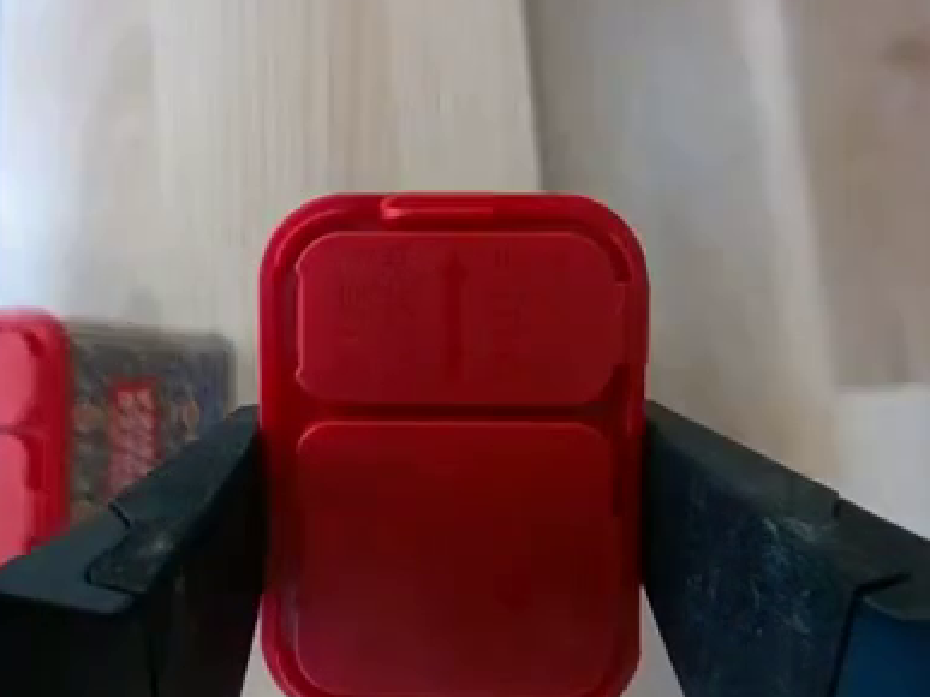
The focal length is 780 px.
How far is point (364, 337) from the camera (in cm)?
9.2
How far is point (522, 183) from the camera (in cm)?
21.7
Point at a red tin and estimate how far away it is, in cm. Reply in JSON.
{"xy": [452, 453], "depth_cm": 9.1}
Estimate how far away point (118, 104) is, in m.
0.267
